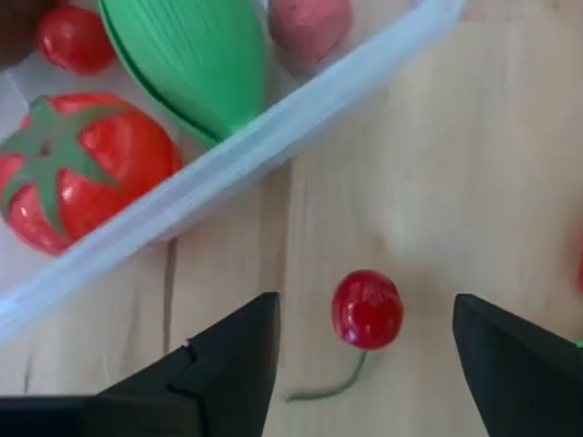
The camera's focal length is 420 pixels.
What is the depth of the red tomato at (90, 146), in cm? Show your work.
True size ≈ 4.6 cm
Edges: (1, 209), (140, 112)
Size in pixels = √((140 − 1)² + (209 − 112)²) = 169 px
Distance = focal length × true size ÷ size in pixels = 420 × 4.6 ÷ 169 = 11.4 cm
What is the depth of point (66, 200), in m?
0.111
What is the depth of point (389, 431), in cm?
14.8
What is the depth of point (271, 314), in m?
0.092
